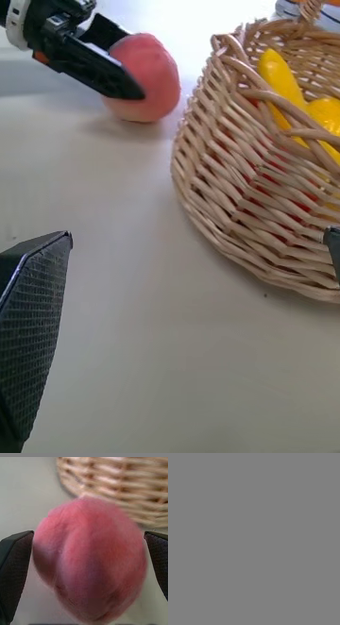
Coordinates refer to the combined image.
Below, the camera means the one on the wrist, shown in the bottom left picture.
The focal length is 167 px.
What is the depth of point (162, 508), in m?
0.140
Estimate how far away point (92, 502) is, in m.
0.089
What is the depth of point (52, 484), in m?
0.207
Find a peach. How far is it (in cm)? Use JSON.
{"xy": [87, 557], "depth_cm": 7.3}
